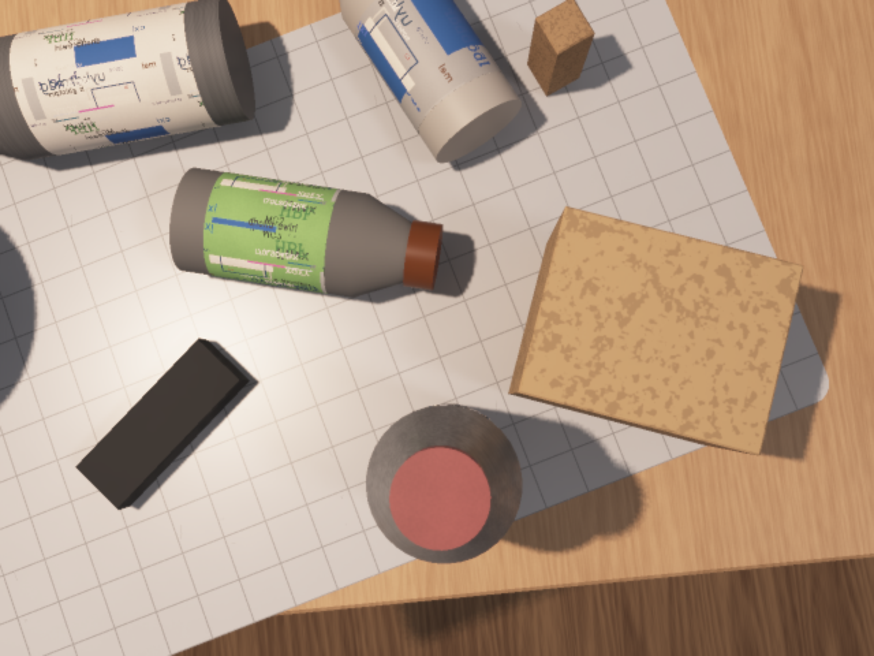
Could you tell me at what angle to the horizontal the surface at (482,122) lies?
90°.
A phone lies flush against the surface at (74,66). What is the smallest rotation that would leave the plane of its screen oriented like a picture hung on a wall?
85°.
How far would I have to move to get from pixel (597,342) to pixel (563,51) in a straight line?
12.8 centimetres.
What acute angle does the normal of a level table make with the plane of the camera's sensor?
85°.
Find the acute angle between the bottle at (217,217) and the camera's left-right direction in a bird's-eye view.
9°.
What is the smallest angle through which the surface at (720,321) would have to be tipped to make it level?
0°.
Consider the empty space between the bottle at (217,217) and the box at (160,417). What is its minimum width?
2.9 centimetres.
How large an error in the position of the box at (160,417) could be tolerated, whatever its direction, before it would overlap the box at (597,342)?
12.2 centimetres.
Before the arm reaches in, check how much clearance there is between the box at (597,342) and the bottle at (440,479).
1.5 centimetres.
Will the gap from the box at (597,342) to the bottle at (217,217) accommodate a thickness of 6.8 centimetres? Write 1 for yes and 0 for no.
0
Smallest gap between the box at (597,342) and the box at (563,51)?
7.1 centimetres.
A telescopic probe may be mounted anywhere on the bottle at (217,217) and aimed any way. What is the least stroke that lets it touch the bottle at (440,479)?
5.1 centimetres.
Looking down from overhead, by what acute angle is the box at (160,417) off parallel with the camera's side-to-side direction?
47°.
